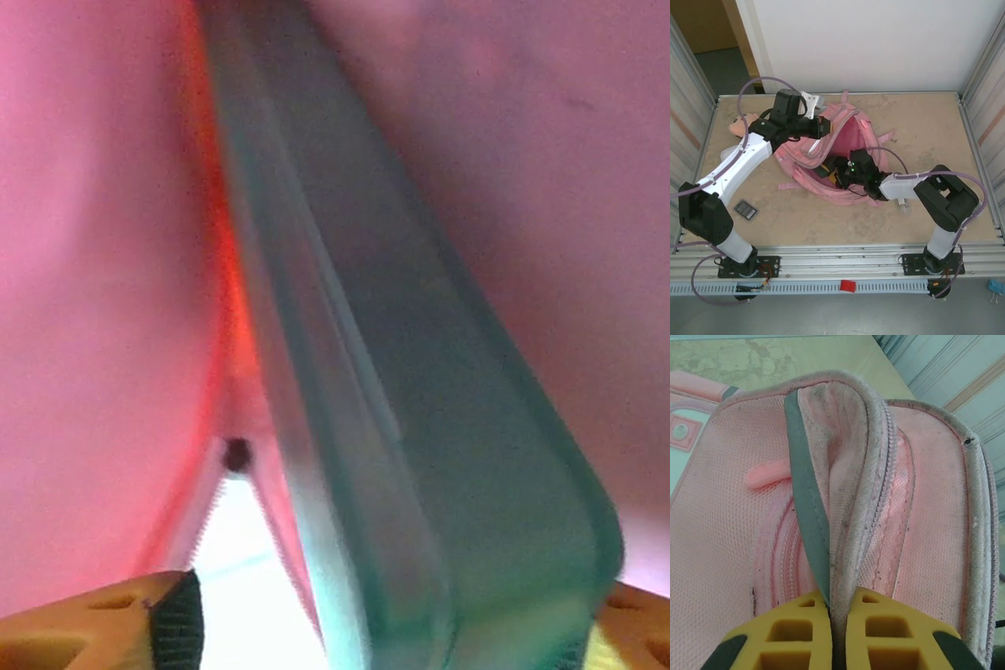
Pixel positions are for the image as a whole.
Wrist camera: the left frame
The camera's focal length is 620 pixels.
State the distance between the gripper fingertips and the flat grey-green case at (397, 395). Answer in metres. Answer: 0.037 metres
